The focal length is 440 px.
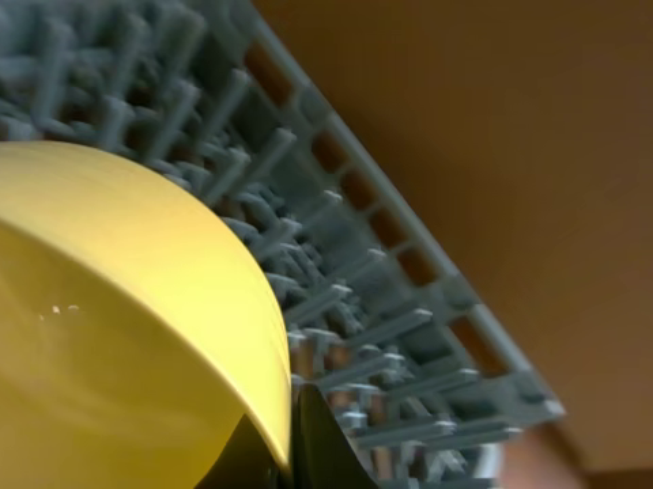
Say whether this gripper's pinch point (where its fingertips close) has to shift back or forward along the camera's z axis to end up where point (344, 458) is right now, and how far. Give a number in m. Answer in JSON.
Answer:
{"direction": "back", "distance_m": 0.032}

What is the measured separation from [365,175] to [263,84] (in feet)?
0.394

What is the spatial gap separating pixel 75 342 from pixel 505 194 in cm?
37.2

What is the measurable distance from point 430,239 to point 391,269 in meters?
0.040

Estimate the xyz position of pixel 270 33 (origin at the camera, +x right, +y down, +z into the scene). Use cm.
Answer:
(-4.8, -17.6, 36.3)

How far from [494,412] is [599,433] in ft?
0.748

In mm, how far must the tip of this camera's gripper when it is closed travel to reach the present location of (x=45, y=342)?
82

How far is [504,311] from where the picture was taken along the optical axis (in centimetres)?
47.3

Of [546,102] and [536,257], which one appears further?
[536,257]

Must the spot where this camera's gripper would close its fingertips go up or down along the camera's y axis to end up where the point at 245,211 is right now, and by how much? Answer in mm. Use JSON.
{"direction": "up", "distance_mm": 64}

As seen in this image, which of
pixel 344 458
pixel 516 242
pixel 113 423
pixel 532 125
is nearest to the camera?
pixel 344 458

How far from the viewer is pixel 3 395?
117 mm

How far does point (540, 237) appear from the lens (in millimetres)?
416

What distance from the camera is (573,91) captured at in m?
0.349

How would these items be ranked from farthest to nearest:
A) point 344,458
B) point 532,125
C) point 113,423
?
point 532,125
point 113,423
point 344,458

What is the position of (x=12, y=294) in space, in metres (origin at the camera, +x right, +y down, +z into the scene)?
(-0.093, 0.015, 0.122)

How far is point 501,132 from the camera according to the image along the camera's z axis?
38.1 centimetres

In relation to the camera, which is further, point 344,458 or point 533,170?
point 533,170

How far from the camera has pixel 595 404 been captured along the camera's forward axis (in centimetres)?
49.0

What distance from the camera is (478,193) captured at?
41.4 cm

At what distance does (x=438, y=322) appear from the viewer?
0.372 m

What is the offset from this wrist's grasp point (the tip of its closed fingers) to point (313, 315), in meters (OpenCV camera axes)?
(-0.002, 0.023, 0.261)

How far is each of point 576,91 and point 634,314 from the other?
8.32 inches

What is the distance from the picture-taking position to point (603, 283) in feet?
1.365

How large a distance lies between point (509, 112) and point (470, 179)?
6.6 cm

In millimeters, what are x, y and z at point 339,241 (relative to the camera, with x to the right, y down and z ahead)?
(10, -3, 379)

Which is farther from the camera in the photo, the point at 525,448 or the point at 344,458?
the point at 525,448
